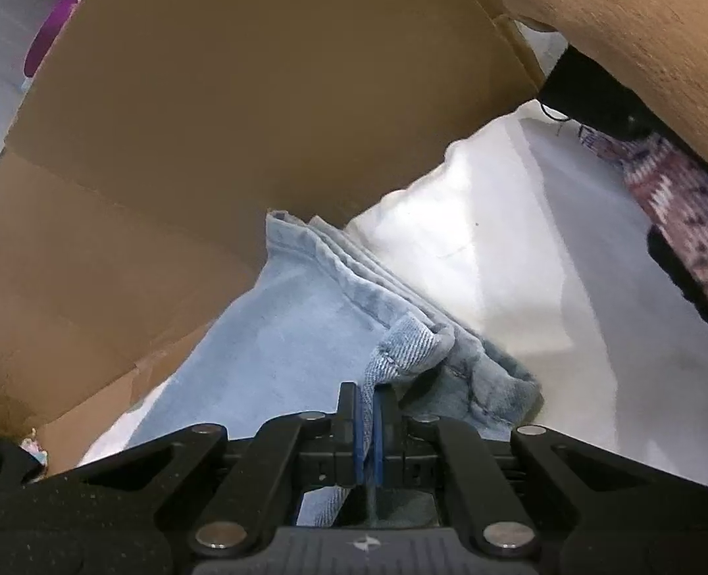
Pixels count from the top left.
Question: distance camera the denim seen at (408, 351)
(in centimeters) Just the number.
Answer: 15.4

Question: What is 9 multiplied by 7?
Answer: 9 multiplied by 7 is 63.

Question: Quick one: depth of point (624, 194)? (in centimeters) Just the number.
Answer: 16.0

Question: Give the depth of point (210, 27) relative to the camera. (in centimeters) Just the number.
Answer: 19.1

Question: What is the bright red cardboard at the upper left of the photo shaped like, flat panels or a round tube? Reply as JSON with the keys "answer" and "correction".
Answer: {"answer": "flat panels", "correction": "The cardboard is brown, not bright red."}

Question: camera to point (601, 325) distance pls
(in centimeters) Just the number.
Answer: 15.3

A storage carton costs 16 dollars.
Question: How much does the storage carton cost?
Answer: The storage carton costs 16 dollars.

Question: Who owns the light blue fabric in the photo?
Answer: The photo can't show who owns the fabric, so I can't tell.

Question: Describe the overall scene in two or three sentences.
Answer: A black gripper is closed on a fold of light blue denim. Brown cardboard panels rise on the left and behind it, and white fabric lies to the right. A patterned textile with pinkish and dark tones shows at the right edge.

